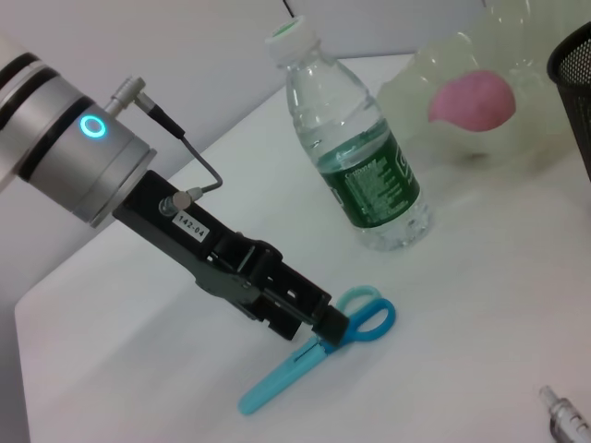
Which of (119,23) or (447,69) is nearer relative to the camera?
(447,69)

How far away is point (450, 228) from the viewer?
0.41m

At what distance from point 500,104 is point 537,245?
0.13 m

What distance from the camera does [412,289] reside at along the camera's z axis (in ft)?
1.26

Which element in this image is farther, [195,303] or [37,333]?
[37,333]

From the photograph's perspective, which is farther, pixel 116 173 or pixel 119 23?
pixel 119 23

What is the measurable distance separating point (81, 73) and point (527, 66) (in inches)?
23.55

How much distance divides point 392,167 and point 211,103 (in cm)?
57.0

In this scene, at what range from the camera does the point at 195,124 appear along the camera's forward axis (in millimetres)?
898

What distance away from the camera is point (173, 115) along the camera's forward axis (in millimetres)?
878

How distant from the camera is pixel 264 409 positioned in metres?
0.37

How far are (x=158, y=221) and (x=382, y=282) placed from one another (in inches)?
6.78

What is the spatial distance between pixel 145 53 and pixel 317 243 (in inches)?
19.54

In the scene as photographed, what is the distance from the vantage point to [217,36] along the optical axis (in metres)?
0.87

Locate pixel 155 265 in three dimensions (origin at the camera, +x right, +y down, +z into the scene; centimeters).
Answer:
(-16.8, 4.9, 64.6)

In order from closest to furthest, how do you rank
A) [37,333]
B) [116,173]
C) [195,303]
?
[116,173]
[195,303]
[37,333]

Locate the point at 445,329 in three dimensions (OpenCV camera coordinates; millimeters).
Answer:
(87, 65, 339)

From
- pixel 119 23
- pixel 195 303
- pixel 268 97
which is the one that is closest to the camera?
pixel 195 303

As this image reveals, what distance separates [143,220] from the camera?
1.021ft

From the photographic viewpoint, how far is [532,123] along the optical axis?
40.2 cm

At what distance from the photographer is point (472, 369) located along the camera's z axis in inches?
12.10

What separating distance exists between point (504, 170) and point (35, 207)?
66.1 cm

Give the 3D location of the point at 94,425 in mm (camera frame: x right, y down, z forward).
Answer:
(-169, 166, 461)
